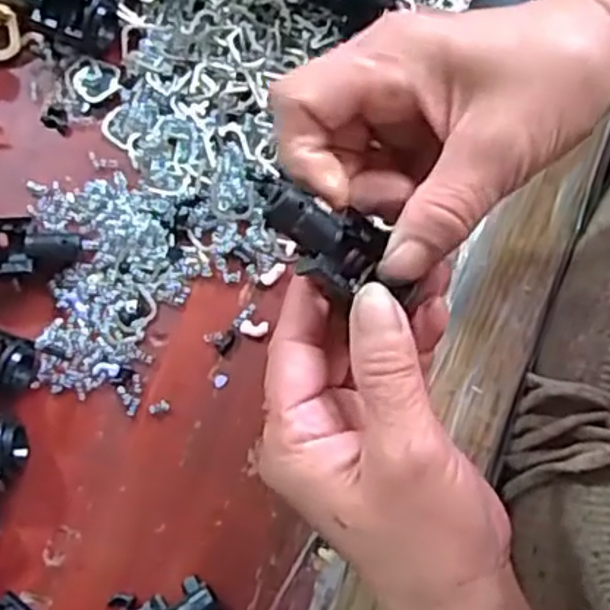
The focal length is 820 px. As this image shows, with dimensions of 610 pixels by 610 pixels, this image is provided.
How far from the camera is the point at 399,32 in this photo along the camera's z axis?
0.239 m

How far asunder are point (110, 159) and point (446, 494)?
22.3 centimetres

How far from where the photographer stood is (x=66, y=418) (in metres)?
0.345

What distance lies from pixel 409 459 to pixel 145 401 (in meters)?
0.152

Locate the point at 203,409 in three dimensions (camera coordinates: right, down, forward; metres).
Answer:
(-0.044, 0.045, 0.347)

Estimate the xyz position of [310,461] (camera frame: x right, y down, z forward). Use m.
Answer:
(0.001, 0.047, 0.242)

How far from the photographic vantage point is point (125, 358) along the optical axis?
0.350m

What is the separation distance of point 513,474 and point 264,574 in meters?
0.108

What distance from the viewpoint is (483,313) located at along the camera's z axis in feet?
1.112

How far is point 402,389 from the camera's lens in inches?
9.32

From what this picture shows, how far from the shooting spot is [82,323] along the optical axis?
35.2 centimetres

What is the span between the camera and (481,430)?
1.076ft

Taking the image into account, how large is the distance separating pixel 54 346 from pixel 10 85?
127 millimetres

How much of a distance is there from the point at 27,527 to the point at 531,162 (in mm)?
246

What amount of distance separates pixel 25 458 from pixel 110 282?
8.2cm

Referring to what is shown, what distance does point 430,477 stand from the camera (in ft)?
0.755

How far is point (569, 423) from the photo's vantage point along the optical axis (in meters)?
0.295

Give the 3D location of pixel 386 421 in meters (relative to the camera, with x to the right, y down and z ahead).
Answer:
(0.023, 0.034, 0.234)
